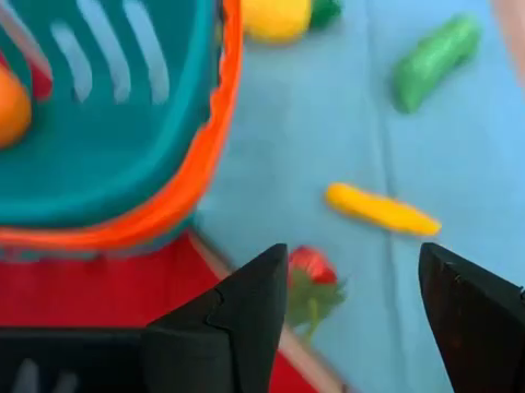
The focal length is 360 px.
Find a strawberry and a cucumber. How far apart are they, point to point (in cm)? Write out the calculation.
Strawberry: pixel (308, 273), depth ≈ 16.8 cm
Cucumber: pixel (433, 62), depth ≈ 23.6 cm
Offset across the image ≈ 15.1 cm
Depth offset = 23.6 - 16.8 = 6.8 cm
Straight-line distance = √(offset across the image² + depth offset²) = √(15.1² + 6.8²) = 16.6 cm
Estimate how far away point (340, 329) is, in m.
0.180
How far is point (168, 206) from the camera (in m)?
0.116
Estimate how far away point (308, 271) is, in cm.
16.8
